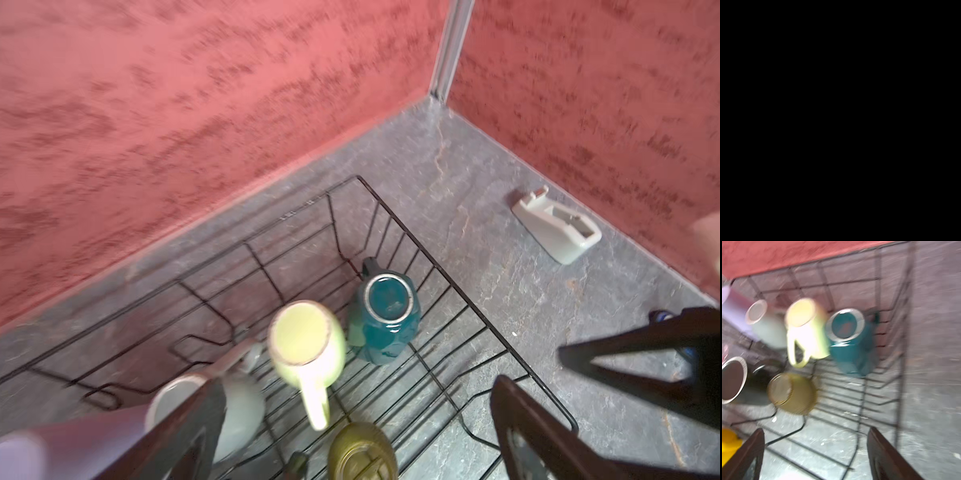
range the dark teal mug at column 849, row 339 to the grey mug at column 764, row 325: 0.189 meters
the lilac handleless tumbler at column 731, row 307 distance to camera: 0.285 meters
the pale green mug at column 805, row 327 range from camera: 0.231 meters
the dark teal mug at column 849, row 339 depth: 0.192 meters
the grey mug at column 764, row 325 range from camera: 0.274 meters
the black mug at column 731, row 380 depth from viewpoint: 0.238 meters
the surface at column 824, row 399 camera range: 0.316 meters
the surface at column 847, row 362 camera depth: 0.223 meters
